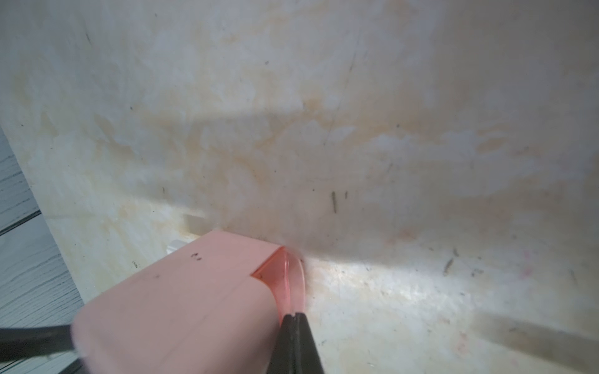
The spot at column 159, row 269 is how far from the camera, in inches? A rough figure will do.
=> 4 inches
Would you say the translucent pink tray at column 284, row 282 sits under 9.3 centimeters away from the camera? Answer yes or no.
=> no
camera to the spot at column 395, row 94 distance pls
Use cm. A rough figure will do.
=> 8 centimeters
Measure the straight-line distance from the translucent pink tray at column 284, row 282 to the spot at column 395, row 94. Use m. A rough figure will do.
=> 0.10 meters
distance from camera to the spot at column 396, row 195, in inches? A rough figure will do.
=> 3 inches
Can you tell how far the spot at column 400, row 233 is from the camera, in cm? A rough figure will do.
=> 9 centimeters
